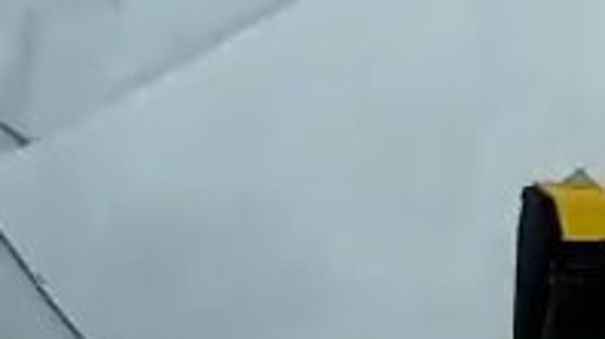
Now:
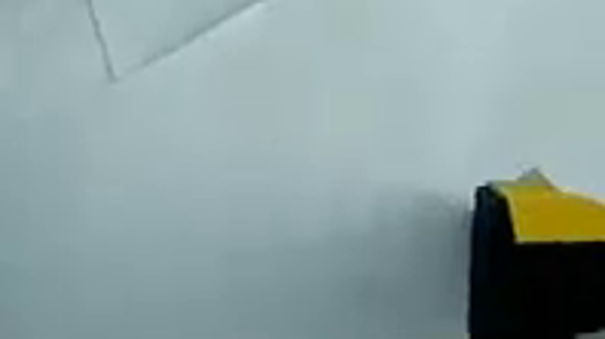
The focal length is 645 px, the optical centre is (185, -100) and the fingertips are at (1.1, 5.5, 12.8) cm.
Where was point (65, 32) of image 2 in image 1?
[102, 41]
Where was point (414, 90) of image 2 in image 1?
[404, 100]
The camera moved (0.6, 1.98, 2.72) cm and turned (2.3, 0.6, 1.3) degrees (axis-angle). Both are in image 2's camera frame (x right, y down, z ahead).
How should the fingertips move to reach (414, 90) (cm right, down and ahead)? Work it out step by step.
Same point in image 1: (404, 100)
Lens distortion: too large to triangulate
Depth ≈ 14.8 cm
Right of the camera ≈ 5.7 cm
Down from the camera ≈ 4.7 cm
From the fingertips = (right, down, depth) − fingertips = (5.7, 4.7, 14.8) − (1.1, 5.5, 12.8) = (4.6, -0.8, 2.0) cm
Would the fingertips close on that exact spot? no
